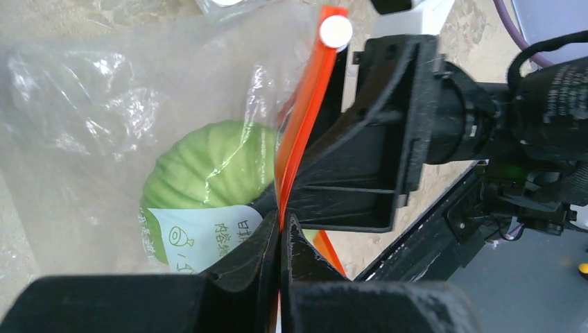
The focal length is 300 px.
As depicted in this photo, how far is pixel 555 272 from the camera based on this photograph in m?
0.620

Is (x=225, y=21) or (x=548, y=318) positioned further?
(x=548, y=318)

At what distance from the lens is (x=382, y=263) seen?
1.445 feet

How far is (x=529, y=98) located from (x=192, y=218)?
20.0 cm

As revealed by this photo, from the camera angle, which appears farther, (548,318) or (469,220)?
(548,318)

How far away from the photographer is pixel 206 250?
162 millimetres

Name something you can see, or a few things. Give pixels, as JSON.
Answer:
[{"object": "zipper", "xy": [305, 118]}]

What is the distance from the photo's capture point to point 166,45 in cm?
30.9

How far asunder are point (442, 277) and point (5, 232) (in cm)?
55.9

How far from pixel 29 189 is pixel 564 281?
0.926m

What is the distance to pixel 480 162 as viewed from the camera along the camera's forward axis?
19.89 inches

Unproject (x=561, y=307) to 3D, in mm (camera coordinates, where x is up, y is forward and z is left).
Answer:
(-301, 638, -567)

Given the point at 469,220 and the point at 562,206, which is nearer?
the point at 562,206

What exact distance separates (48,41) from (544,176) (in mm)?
431

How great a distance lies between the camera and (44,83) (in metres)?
0.272

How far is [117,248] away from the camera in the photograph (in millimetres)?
305

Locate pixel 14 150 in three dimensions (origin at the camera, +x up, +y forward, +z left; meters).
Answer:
(0.016, 0.267, 0.255)

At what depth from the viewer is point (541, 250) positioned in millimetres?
595
